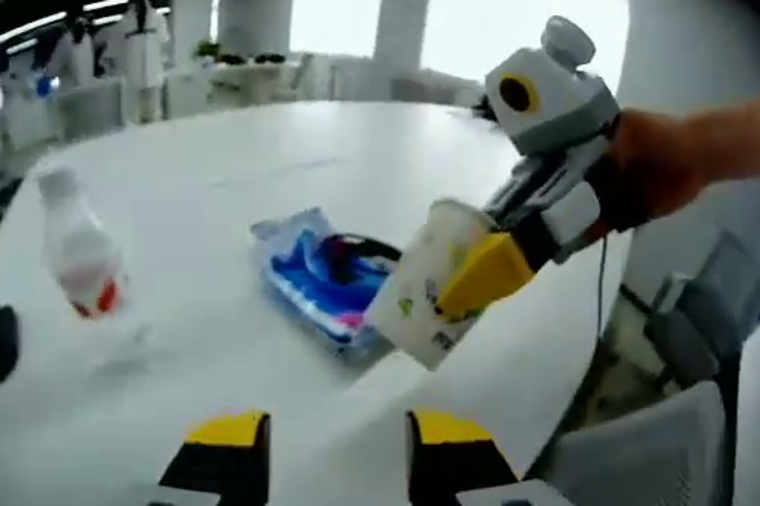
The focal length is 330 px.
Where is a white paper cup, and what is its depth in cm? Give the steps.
Position in the image: (401, 312)
Edges: (400, 348), (484, 213)
Span in pixels = √((484 − 400)² + (348 − 213)²) = 159 px
Actual span ≈ 8.1 cm
Depth = focal length × actual span ÷ span in pixels = 330 × 8.1 ÷ 159 = 16.8 cm
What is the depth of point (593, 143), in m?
0.13
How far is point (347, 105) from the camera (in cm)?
119.0
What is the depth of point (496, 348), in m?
0.30
